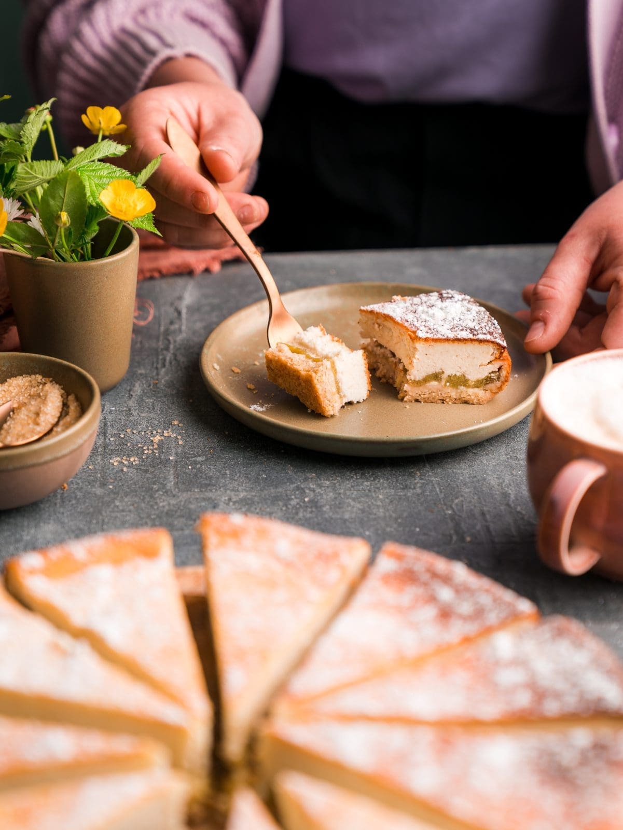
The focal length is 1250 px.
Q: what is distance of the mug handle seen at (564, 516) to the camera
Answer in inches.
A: 22.8 inches.
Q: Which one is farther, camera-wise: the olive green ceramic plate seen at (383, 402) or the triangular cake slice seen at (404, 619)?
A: The olive green ceramic plate.
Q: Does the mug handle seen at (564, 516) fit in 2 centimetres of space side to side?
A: No.
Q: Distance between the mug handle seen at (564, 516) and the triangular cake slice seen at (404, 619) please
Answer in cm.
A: 8.9 centimetres.
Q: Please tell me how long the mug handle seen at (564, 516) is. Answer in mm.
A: 53 millimetres.
